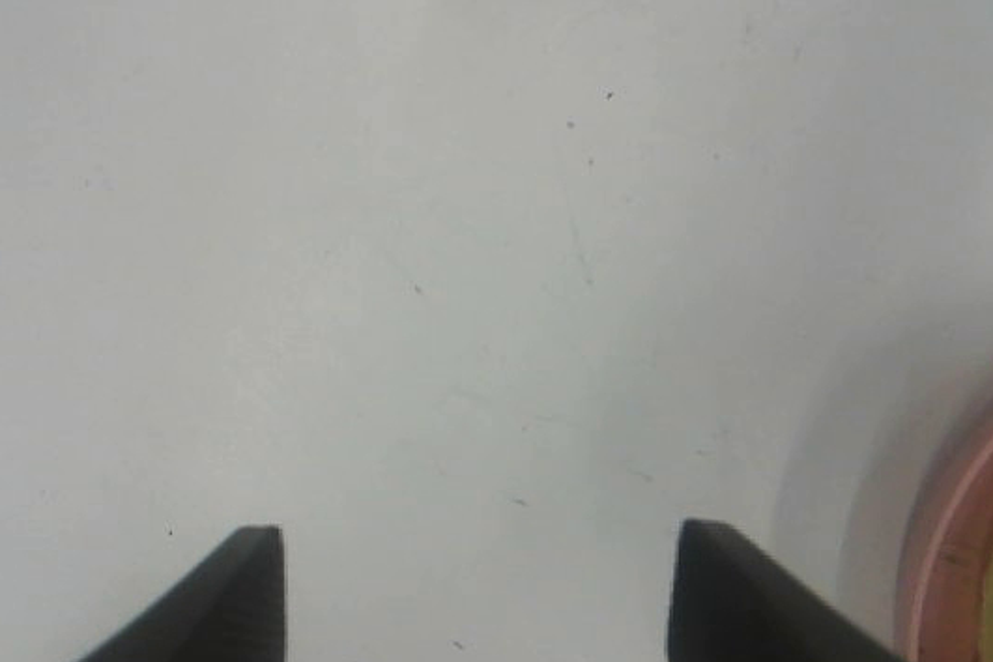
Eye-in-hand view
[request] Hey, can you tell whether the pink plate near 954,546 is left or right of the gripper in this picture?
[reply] right
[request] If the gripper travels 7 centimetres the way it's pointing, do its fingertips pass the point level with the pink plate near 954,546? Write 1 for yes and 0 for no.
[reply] 0
